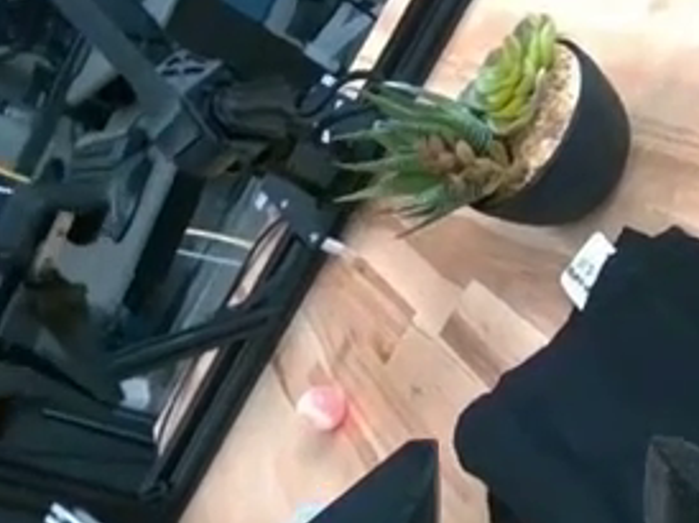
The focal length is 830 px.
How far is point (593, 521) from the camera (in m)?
0.359
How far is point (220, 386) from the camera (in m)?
0.759
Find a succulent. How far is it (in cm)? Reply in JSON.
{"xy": [501, 95], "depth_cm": 43.5}
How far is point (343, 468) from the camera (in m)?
0.572
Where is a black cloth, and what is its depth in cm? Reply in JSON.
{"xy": [690, 358], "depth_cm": 36.1}
